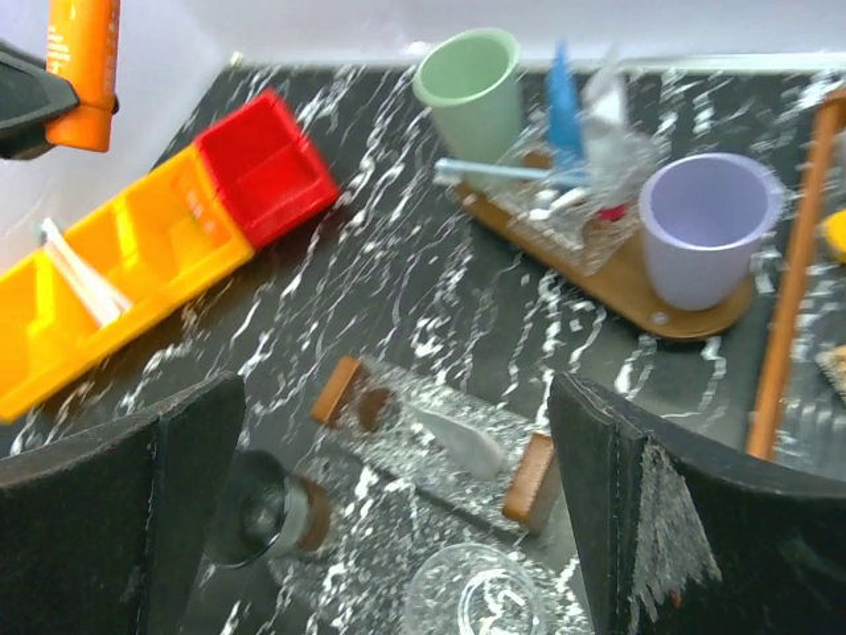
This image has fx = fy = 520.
[request] From fingertips to the pale toothbrush at (489,173), what's the distance? (in mm) Digits only.
[reply] 303
